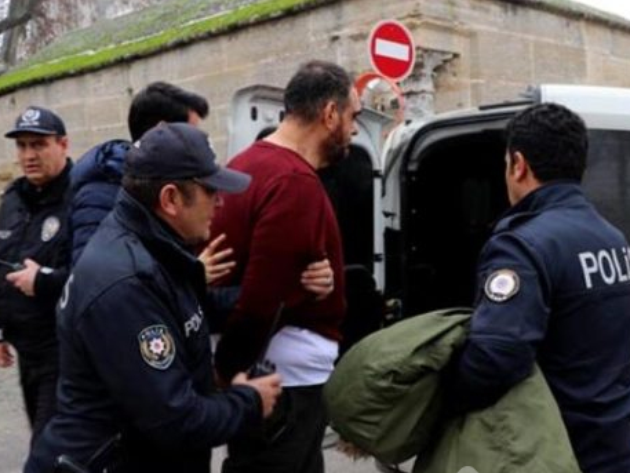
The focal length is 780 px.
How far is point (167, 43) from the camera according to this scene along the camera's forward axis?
9.58 m

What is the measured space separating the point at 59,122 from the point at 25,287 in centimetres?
73

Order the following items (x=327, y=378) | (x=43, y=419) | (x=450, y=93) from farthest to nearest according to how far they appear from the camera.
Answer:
(x=450, y=93)
(x=43, y=419)
(x=327, y=378)

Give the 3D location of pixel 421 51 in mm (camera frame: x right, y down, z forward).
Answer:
(956, -1662, 6980)

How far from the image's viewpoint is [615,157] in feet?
8.79

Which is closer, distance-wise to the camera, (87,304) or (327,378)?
(87,304)

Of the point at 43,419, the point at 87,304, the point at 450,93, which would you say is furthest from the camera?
the point at 450,93

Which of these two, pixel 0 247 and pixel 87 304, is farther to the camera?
pixel 0 247

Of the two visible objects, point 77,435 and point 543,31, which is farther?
point 543,31

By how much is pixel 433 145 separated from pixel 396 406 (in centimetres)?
194

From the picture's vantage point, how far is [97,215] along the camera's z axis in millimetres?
2723

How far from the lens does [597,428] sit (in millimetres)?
2075

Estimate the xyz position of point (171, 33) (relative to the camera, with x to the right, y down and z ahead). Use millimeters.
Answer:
(-1815, -2569, 9913)

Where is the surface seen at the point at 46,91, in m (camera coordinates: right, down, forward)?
(-4.20, -2.26, 12.29)

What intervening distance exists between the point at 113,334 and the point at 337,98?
3.75 feet

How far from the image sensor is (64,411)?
1.96 metres

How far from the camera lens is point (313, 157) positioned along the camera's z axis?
8.47 ft

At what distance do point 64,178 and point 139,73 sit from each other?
731cm

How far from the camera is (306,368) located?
2478 mm

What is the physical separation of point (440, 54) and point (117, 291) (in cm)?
588

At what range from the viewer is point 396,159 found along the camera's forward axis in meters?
3.68

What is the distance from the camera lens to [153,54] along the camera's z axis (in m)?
9.91

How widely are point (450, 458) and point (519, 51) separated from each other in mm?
6658
